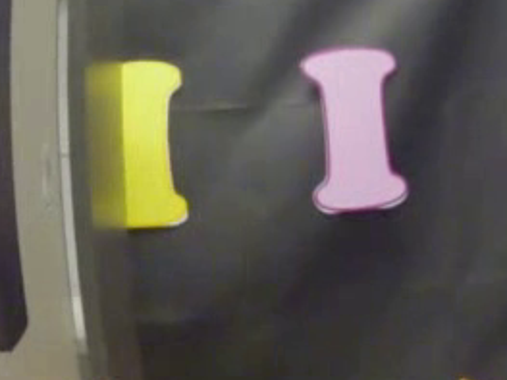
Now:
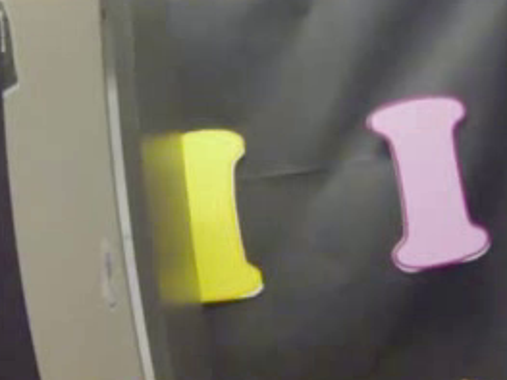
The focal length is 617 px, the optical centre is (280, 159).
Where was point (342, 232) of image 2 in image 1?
[266, 169]
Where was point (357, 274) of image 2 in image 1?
[278, 211]
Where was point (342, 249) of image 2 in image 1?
[265, 186]
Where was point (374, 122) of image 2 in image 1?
[308, 67]
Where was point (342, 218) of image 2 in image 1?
[267, 156]
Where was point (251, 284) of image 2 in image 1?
[177, 213]
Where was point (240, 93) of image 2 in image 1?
[181, 29]
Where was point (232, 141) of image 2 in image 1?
[169, 74]
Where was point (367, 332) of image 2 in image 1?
[283, 269]
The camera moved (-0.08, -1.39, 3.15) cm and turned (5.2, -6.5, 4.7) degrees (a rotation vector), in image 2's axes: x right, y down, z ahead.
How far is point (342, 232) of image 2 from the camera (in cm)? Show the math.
Match in image 1: (266, 169)
Lens distortion: too large to triangulate
Depth by eye ≈ 81.0 cm
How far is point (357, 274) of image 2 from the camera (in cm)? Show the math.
Match in image 1: (278, 211)
Lens distortion: too large to triangulate
Depth by eye ≈ 81.0 cm
